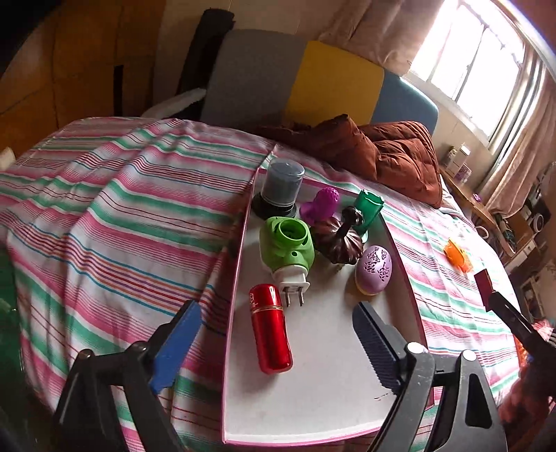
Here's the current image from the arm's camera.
Query: Point to the red bottle.
Result: (270, 327)
Query: camera to the spot at (390, 264) distance pls
Measure in millimeters. Roughly is fine.
Result: 227
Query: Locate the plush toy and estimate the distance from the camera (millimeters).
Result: Not found
Query: how far the tray seen at (313, 410) from the spot at (253, 378)
Measure in millimeters. Roughly is fine.
Result: 57
Query: I want to know how far the spot at (114, 165) is from the spot at (410, 241). Measure in millimeters. Roughly is fine.
Result: 535
